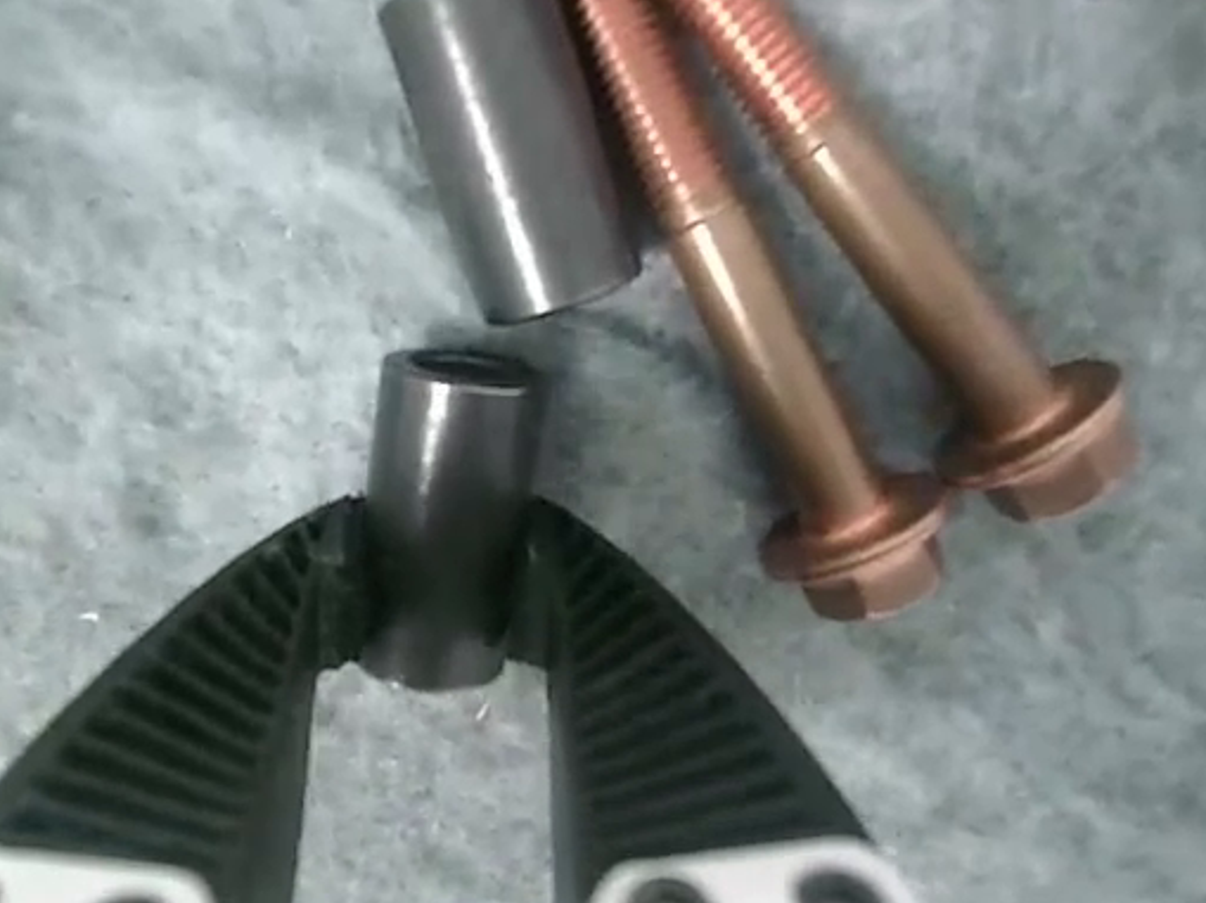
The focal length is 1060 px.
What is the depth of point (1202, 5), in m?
0.111
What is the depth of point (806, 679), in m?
0.128
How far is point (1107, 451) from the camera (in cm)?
10.7
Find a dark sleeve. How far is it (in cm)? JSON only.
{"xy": [453, 470], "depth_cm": 11.1}
